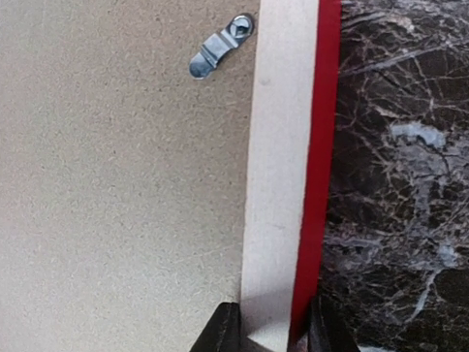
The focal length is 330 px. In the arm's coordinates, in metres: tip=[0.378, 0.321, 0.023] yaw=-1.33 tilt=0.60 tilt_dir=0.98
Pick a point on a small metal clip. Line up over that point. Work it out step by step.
Small metal clip: pixel (220, 44)
Spot straight below the gripper: (274, 315)
Offset right in the picture ≈ -0.016 m
Offset up in the picture ≈ 0.083 m
Picture right, in the arm's axes = (cos(yaw), sin(yaw)) = (cos(-1.33), sin(-1.33)) = (0.238, -0.971)
Picture up, in the arm's axes = (-sin(yaw), cos(yaw)) = (0.971, 0.238)
Move = offset right * picture right + offset up * picture up = -0.016 * (0.238, -0.971) + 0.083 * (0.971, 0.238) = (0.077, 0.035) m
Target = tip + move = (0.378, 0.321) + (0.077, 0.035) = (0.455, 0.356) m
Distance to move = sqrt(0.077^2 + 0.035^2) = 0.085 m
Lined up to begin with (within 0.02 m)? 0.085 >= 0.02, so no
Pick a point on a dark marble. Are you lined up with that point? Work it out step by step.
Dark marble: pixel (457, 268)
Spot straight below the gripper: (274, 315)
Offset right in the picture ≈ 0.052 m
Offset up in the picture ≈ 0.019 m
Picture right, in the arm's axes = (cos(yaw), sin(yaw)) = (cos(-1.33), sin(-1.33)) = (0.238, -0.971)
Picture up, in the arm's axes = (-sin(yaw), cos(yaw)) = (0.971, 0.238)
Move = offset right * picture right + offset up * picture up = 0.052 * (0.238, -0.971) + 0.019 * (0.971, 0.238) = (0.031, -0.046) m
Target = tip + move = (0.378, 0.321) + (0.031, -0.046) = (0.409, 0.275) m
Distance to move = sqrt(0.031^2 + (-0.046)^2) = 0.055 m
Lined up (within 0.02 m)? 0.055 >= 0.02, so no
